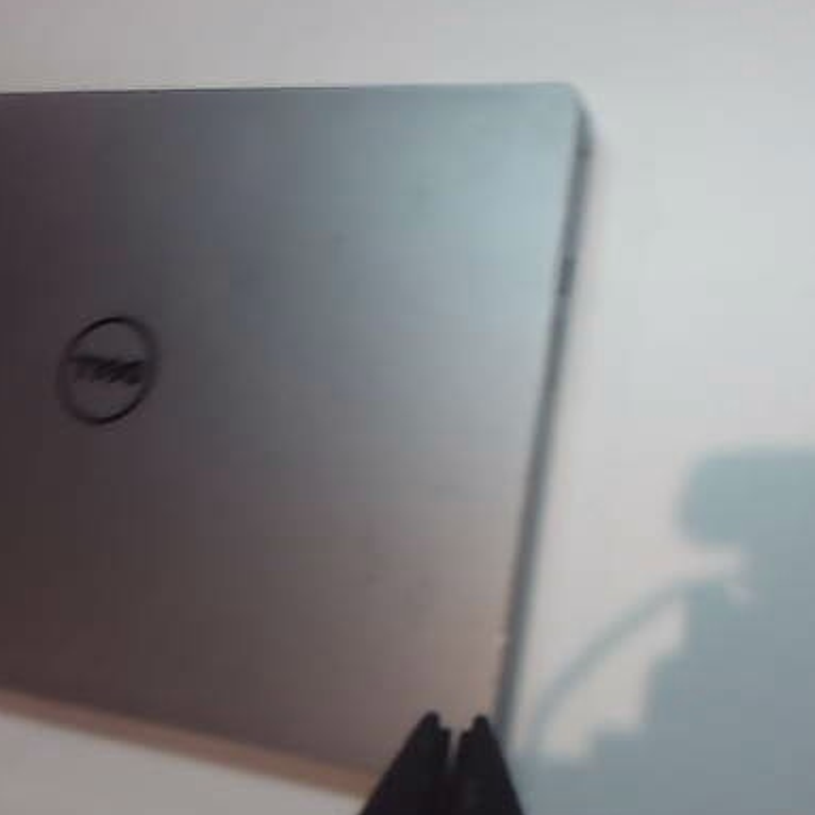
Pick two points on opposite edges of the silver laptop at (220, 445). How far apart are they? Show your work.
Actual size ≈ 22.7 cm
Opposite edges: (220, 92), (220, 735)
Size in the image = 735 - 92 = 643 px
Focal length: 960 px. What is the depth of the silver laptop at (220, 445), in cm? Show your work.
Depth = focal length × actual size / size in the image = 960 × 22.7 / 643 = 33.9 cm
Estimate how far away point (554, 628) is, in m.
0.298
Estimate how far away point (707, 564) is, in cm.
29.0
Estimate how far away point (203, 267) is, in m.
0.346
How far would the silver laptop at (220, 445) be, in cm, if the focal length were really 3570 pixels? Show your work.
Depth = focal length × actual size / size in the image = 3570 × 22.7 / 643 = 126.0 cm
